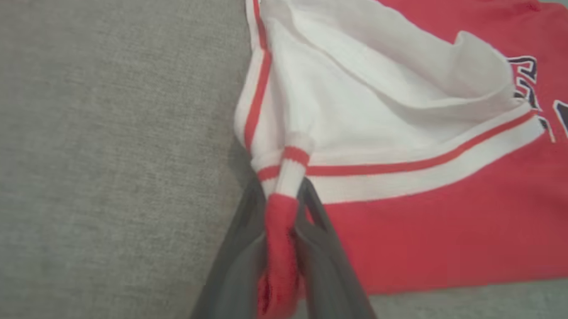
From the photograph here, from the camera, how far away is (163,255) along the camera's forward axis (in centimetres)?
9.4

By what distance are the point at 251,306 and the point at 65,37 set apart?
4.88 inches

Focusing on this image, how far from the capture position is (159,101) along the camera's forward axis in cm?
11.7

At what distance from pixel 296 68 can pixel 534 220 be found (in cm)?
13.6

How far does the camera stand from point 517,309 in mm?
125

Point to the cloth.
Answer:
(280, 250)

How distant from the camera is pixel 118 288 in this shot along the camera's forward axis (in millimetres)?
87

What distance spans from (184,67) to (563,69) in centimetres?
26.8

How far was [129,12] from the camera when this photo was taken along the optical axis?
0.134 metres

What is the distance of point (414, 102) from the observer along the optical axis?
0.460 feet

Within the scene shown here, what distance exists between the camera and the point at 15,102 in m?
0.101

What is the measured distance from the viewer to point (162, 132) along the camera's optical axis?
111 mm

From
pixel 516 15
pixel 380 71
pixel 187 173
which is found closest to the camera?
pixel 187 173

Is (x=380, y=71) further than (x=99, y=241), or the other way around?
(x=380, y=71)

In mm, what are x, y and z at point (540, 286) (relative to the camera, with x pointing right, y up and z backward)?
(117, -58, -134)

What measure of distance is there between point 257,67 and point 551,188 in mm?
157

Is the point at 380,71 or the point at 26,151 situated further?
the point at 380,71

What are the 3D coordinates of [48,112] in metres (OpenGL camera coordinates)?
(-0.080, 0.016, -0.103)
